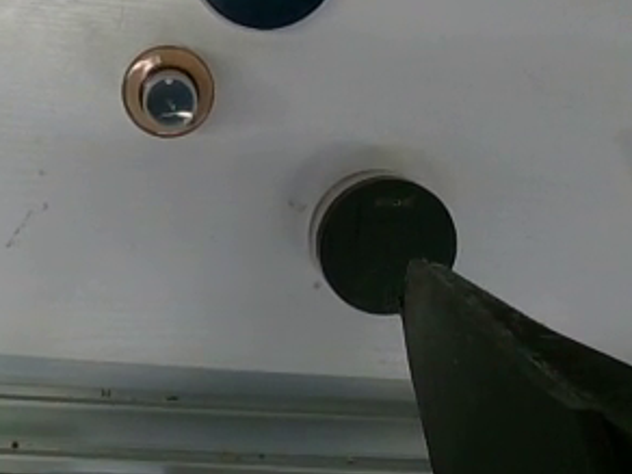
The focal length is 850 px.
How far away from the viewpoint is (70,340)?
39.4 centimetres

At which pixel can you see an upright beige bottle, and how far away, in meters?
[165, 91], 0.282 meters

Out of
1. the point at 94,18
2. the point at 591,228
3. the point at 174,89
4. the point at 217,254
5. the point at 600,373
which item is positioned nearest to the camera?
the point at 600,373

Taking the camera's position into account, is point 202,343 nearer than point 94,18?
No

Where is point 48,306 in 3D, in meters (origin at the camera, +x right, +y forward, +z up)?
(-0.125, 0.388, -0.033)

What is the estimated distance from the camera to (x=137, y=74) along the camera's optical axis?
31.2 centimetres

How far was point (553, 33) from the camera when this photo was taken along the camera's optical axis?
1.316ft

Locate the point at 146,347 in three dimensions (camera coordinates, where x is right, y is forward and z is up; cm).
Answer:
(-8.1, 40.2, -5.2)

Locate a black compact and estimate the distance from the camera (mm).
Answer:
(382, 243), 381 mm

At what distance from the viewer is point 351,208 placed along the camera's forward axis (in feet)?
1.23

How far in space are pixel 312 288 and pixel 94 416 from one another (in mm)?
122

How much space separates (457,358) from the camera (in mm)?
123

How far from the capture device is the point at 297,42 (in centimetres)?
38.0

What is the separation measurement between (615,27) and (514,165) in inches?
3.08

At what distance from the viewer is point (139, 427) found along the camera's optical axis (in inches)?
16.30

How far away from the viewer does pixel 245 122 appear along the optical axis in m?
0.38

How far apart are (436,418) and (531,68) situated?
30.1cm

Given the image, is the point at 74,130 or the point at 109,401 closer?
the point at 74,130

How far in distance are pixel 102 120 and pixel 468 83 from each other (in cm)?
16.8
